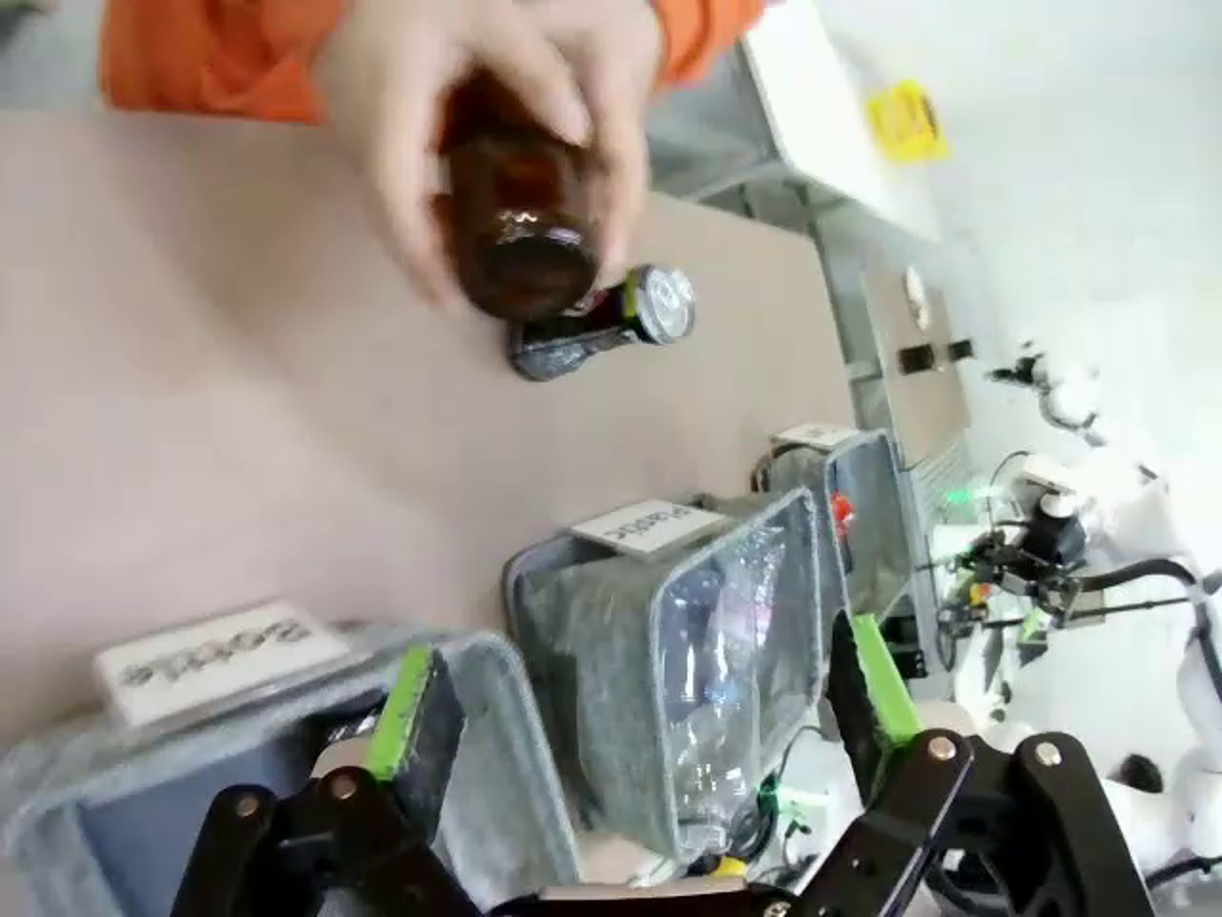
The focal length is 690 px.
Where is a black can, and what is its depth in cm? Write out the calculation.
Pixel: (600, 323)
Edge pixels: (508, 350), (692, 293)
Size in the image = √((692 − 508)² + (350 − 293)²) = 193 px
True size ≈ 13.6 cm
Depth = focal length × true size / size in the image = 690 × 13.6 / 193 = 48.6 cm
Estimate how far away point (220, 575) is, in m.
0.312
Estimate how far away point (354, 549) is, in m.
0.378
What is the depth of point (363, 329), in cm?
40.1
